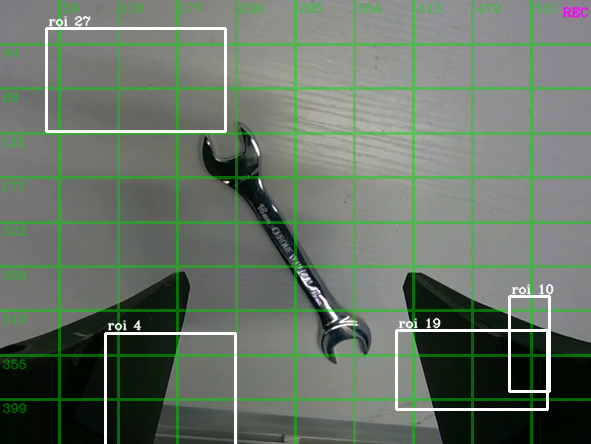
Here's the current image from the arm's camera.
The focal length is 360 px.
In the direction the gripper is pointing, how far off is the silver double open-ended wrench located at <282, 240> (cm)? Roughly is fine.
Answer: 6
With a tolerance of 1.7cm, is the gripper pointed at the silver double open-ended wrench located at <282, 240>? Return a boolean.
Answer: false
